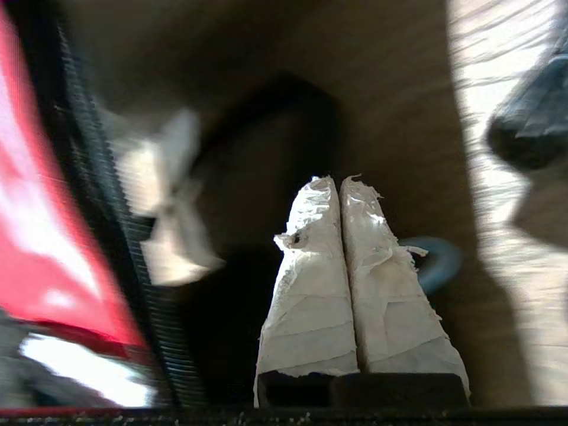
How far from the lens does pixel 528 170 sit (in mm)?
176

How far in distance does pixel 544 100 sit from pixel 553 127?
1.3 cm

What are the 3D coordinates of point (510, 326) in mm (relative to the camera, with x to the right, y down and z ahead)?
(121, 60, 195)

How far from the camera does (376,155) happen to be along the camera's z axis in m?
0.23

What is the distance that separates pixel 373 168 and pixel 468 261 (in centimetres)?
7.7

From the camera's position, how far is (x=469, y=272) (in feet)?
0.67

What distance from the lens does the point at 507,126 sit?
179 millimetres

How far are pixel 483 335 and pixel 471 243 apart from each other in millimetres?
53

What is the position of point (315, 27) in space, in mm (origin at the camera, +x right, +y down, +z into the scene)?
(19, -111, 226)

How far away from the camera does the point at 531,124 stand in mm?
172

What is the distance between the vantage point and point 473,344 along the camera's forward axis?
21.1 cm

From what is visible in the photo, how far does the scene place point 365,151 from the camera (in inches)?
9.18

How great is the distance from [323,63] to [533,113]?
0.12 meters

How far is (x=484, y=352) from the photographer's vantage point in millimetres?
207

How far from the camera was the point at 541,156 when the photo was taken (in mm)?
171

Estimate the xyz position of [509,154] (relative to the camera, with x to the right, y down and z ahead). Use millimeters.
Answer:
(111, -29, 181)
